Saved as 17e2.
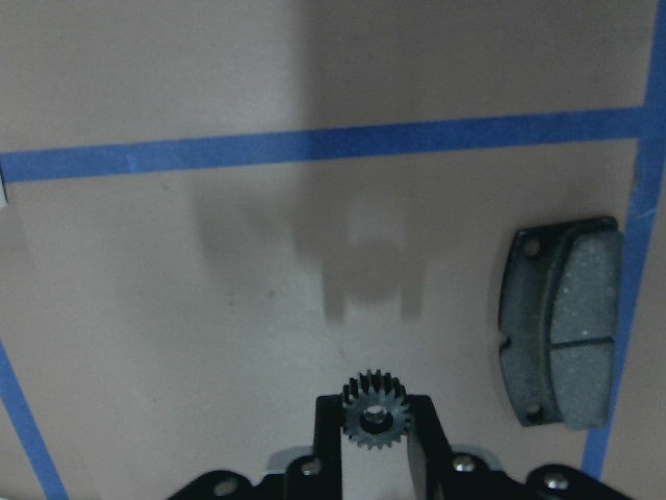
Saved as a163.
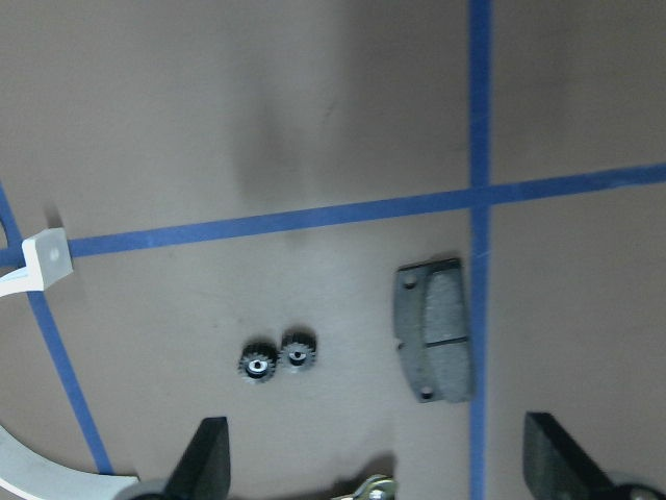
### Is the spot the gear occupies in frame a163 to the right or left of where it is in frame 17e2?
left

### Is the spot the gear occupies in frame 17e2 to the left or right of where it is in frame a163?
right

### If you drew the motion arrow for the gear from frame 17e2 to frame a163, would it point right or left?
left

